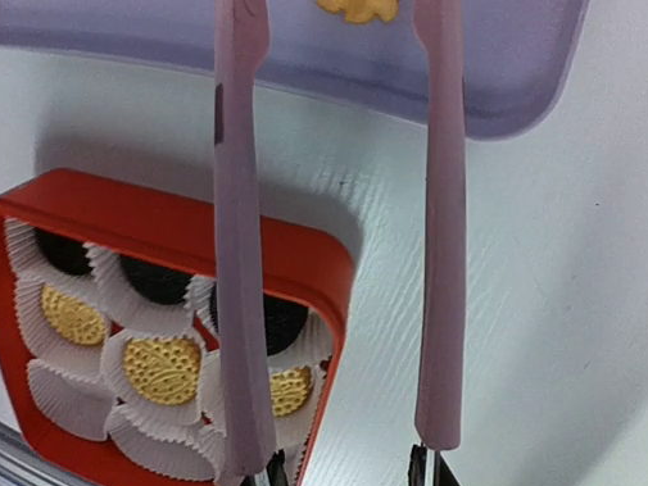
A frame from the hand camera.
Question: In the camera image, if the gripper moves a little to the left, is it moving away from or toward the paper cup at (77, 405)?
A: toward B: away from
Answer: A

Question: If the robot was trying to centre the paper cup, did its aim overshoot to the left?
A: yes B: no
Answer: B

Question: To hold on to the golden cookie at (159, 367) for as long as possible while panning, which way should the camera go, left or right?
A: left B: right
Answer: A

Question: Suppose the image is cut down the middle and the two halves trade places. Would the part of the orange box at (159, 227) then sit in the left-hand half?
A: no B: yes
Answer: A

